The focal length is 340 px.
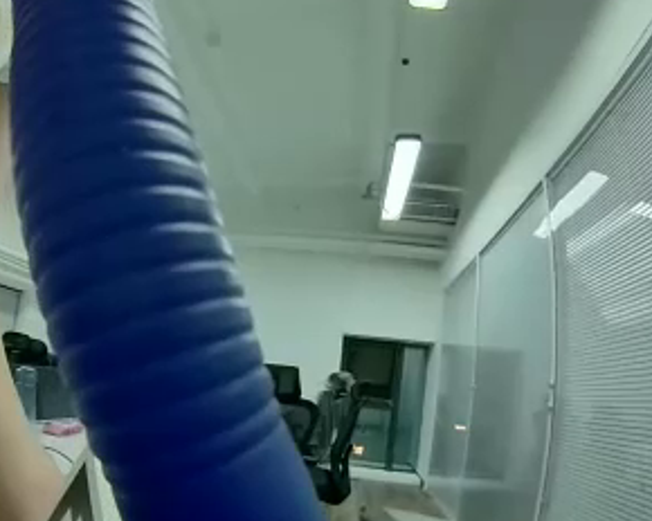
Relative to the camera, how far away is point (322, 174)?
4.321 m

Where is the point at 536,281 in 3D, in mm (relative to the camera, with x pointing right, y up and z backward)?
(1282, -83, -1932)

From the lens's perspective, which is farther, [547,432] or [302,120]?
[302,120]

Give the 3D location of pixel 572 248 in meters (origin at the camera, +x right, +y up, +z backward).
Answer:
(1.259, 0.116, -1.586)

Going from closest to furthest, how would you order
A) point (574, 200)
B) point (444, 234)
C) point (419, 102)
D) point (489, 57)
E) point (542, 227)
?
1. point (574, 200)
2. point (542, 227)
3. point (489, 57)
4. point (419, 102)
5. point (444, 234)

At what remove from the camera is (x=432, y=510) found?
268.2cm

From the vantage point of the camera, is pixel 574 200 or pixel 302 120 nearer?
pixel 574 200

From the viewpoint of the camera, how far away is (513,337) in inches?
83.22

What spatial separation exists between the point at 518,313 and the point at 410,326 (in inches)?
94.27

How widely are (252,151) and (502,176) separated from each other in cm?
268.8

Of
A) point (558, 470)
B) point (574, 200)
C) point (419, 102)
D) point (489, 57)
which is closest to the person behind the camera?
point (558, 470)

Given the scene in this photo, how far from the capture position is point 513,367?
2.024 meters

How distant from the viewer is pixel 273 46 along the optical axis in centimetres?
275.4

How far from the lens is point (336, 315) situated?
452.8cm

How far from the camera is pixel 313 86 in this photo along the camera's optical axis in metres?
3.145

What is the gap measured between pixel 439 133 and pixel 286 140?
5.381 feet

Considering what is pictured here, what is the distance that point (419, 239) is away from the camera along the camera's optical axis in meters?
4.556

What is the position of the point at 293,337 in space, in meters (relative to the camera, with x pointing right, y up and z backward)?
(-0.433, -1.028, -4.443)

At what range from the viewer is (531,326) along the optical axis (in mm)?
1890

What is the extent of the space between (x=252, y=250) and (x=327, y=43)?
292.3 centimetres

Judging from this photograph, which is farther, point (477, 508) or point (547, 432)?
point (477, 508)

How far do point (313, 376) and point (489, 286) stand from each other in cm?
252.5

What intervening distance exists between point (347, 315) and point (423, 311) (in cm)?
103.4
